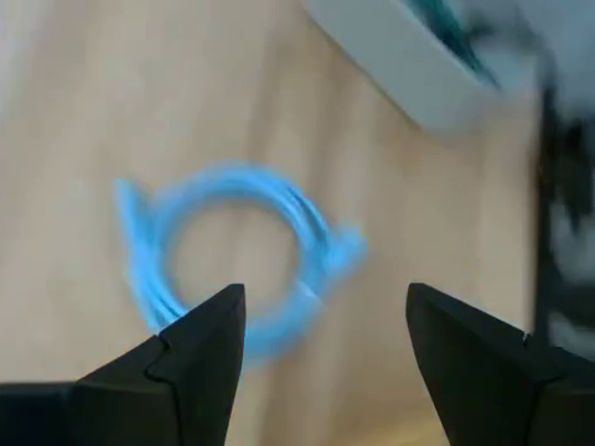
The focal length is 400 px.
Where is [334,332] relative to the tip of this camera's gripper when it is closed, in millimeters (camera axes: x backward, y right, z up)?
(-168, 18, -56)

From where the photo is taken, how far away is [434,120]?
308 mm

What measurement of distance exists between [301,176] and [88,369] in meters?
0.195

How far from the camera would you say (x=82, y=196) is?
10.88 inches

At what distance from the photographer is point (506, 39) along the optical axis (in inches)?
13.63

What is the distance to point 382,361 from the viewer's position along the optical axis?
0.912 feet

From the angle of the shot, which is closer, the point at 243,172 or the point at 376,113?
the point at 243,172

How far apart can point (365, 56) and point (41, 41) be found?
0.821 feet

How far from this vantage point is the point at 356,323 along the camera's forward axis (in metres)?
0.282

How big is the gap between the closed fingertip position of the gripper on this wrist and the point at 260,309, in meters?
0.173

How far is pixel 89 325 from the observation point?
25.6cm

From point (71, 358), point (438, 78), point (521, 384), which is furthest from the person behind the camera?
point (438, 78)

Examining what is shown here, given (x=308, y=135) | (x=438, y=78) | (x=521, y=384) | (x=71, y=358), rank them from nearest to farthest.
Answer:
1. (x=521, y=384)
2. (x=71, y=358)
3. (x=438, y=78)
4. (x=308, y=135)

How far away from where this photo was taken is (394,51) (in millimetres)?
287

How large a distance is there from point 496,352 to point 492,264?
0.267m

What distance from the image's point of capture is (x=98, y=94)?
0.975ft

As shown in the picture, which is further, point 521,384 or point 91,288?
point 91,288

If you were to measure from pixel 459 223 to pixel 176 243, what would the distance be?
21.3 cm

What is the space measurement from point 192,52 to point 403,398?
0.994ft

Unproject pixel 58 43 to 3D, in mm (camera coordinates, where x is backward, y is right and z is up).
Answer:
(-303, -184, 138)

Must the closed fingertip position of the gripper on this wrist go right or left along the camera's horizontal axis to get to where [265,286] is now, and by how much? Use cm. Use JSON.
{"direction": "left", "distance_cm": 2.9}

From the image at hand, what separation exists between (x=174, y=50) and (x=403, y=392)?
308 millimetres

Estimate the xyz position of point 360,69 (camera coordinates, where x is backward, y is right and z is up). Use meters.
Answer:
(-0.335, 0.052, 0.127)

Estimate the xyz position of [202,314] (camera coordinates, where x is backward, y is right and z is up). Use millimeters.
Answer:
(-84, -20, -19)

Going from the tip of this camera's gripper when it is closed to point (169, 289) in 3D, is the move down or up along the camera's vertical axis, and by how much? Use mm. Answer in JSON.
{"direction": "down", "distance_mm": 24}

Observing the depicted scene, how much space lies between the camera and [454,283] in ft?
0.987

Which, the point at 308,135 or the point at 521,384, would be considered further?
the point at 308,135
